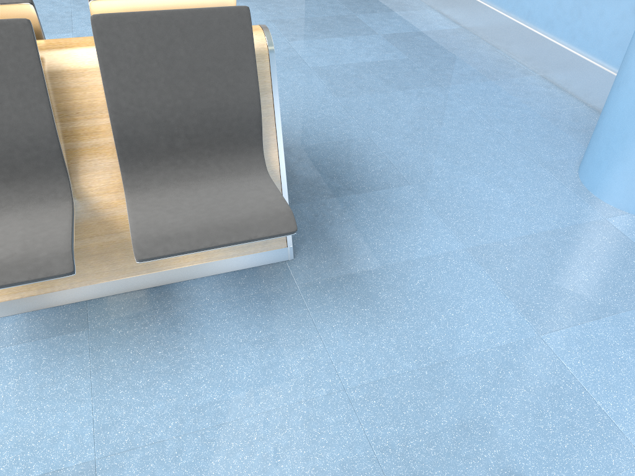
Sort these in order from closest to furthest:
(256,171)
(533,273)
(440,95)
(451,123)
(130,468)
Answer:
(130,468), (256,171), (533,273), (451,123), (440,95)

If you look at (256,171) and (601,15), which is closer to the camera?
(256,171)

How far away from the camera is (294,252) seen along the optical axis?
2.21 meters

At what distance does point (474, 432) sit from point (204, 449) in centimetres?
78

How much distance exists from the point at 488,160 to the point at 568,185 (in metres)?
0.40

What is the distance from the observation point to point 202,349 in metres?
1.81

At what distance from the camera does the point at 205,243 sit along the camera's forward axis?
1.63 meters

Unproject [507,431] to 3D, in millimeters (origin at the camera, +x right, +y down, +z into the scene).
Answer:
(563, 574, 1630)

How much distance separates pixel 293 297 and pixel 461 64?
260cm

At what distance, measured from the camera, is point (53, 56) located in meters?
1.71

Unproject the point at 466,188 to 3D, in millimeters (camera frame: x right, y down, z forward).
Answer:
(712, -236, 2637)

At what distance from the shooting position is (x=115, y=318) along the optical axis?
6.22 feet

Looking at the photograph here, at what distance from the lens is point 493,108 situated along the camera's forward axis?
334cm

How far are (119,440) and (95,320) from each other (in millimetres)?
490

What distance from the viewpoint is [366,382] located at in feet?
5.72

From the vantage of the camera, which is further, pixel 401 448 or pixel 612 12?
pixel 612 12

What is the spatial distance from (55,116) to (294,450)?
127cm

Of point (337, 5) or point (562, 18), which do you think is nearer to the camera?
point (562, 18)

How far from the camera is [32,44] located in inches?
63.5

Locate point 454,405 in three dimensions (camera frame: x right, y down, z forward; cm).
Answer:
(42, 52, 169)

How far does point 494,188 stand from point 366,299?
3.38ft

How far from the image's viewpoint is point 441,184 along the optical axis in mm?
2655

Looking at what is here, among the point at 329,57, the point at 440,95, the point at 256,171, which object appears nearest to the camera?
the point at 256,171
